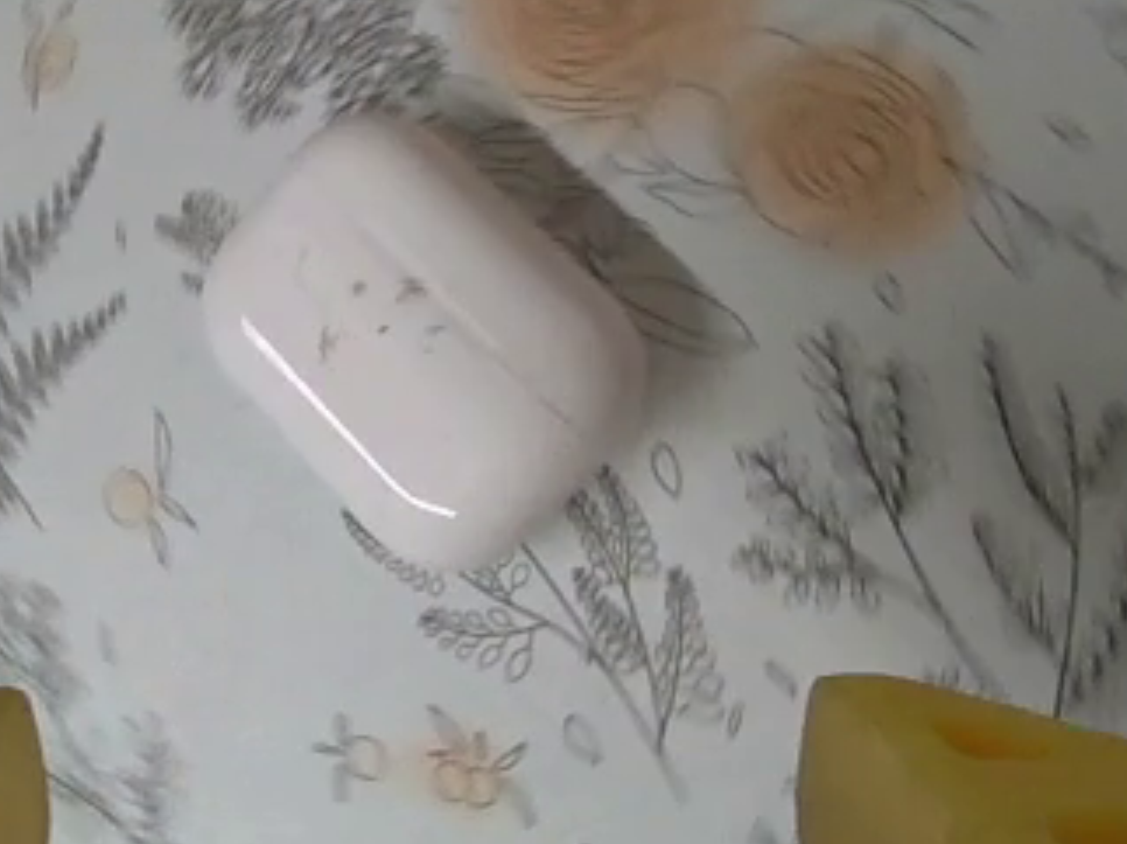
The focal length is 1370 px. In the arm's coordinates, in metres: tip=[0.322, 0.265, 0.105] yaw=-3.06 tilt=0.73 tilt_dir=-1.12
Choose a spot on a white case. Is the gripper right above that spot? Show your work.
White case: pixel (428, 337)
Spot straight below the gripper: (633, 650)
Gap right in the picture ≈ -0.021 m
Gap up in the picture ≈ 0.040 m
Picture right, in the arm's axes = (cos(yaw), sin(yaw)) = (cos(-3.06), sin(-3.06)) = (-0.997, -0.082)
Picture up, in the arm's axes = (-sin(yaw), cos(yaw)) = (0.082, -0.997)
Move = gap right × picture right + gap up × picture up = -0.021 × (-0.997, -0.082) + 0.040 × (0.082, -0.997) = (0.024, -0.038) m
Target = tip + move = (0.322, 0.265) + (0.024, -0.038) = (0.346, 0.227) m
Distance to move = √(0.024² + (-0.038)²) = 0.045 m
Lined up (within 0.02 m)? 0.045 ≥ 0.02, so no
